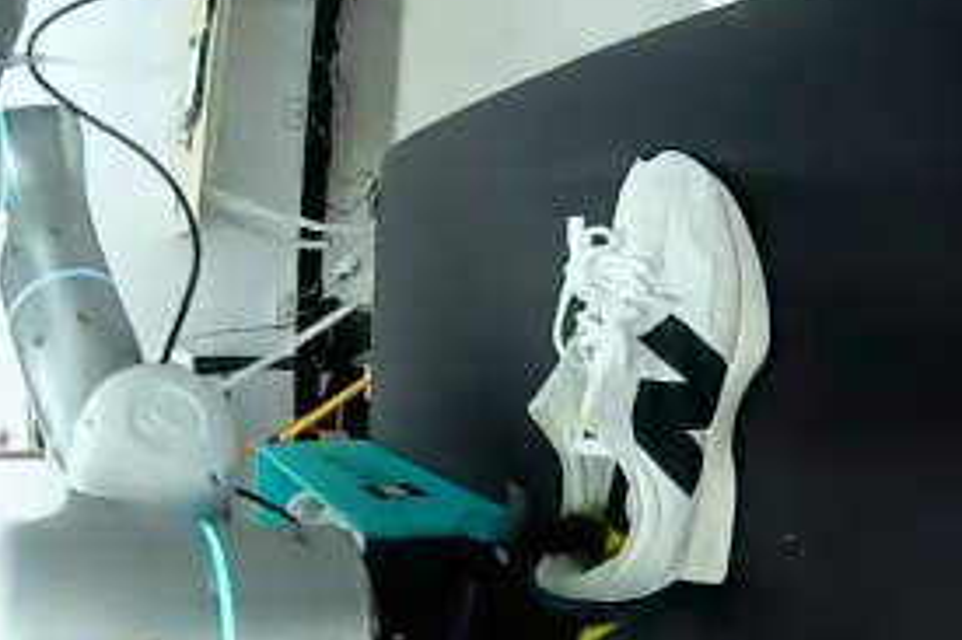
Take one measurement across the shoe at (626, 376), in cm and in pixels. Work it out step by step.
Real size ≈ 11.8 cm
Edge pixels: (557, 364), (743, 397)
Size in the image = √((743 - 557)² + (397 - 364)²) = 189 px
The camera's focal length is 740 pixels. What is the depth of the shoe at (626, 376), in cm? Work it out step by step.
Depth = focal length × real size / size in the image = 740 × 11.8 / 189 = 46.2 cm
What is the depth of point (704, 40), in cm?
44.6
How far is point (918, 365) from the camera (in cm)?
32.7
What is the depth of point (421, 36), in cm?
254.9
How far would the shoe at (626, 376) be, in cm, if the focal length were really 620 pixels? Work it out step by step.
Depth = focal length × real size / size in the image = 620 × 11.8 / 189 = 38.7 cm
